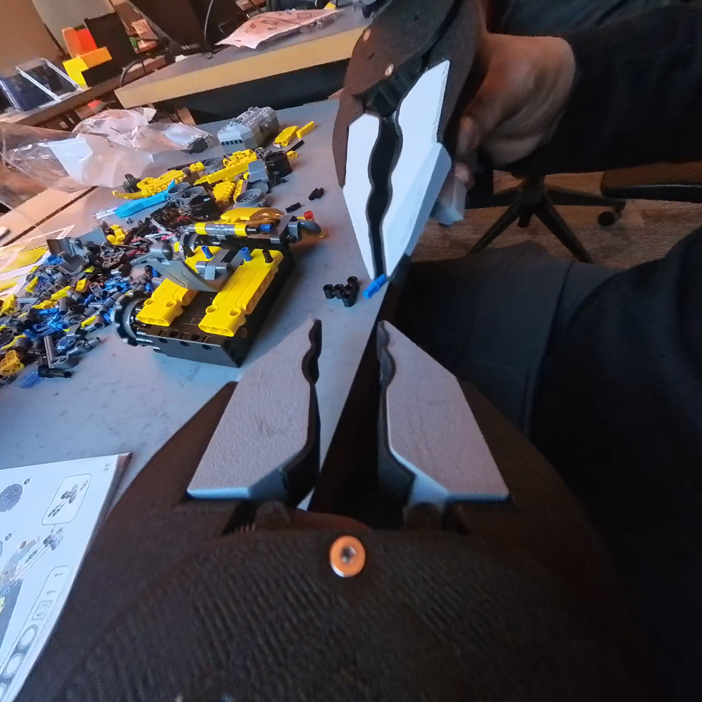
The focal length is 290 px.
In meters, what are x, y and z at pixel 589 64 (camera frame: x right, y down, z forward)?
(0.151, -0.181, 0.186)

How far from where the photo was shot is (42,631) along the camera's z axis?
120mm

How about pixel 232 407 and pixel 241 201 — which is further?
pixel 241 201

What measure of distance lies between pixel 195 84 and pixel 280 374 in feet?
2.578

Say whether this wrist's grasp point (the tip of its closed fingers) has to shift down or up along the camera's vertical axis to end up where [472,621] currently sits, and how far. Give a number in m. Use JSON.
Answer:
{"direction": "down", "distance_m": 0.054}

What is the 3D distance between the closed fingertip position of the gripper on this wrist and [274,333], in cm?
7.3

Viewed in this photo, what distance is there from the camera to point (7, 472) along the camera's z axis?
0.578 ft

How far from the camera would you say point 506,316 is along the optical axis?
280 millimetres

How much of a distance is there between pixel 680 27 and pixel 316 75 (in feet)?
1.787

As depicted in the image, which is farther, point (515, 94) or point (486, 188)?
point (486, 188)

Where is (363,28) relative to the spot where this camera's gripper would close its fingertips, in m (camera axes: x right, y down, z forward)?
(0.019, -0.480, 0.299)

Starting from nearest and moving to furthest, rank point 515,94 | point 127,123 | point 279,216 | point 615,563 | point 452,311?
point 615,563
point 515,94
point 279,216
point 452,311
point 127,123

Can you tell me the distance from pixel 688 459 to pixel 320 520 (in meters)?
0.150

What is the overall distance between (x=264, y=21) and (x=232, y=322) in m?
0.721

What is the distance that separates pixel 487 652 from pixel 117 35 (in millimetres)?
5011

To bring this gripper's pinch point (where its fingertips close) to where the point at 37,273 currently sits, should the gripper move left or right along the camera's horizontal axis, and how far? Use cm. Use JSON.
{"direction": "left", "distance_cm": 34.4}

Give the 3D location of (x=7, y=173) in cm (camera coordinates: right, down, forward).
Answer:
(-49.3, -25.4, 42.3)

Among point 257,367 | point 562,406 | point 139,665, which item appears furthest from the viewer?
point 562,406

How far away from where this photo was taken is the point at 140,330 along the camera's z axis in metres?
0.188

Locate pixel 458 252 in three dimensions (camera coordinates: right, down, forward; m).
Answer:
(0.435, -0.398, 1.194)

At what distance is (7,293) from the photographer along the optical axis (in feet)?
1.085

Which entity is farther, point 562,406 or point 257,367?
point 562,406

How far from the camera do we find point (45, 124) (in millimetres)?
1329

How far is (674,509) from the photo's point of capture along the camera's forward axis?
115mm

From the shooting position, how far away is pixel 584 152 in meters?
0.224

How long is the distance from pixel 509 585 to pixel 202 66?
869 mm

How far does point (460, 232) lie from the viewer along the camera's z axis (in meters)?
1.263
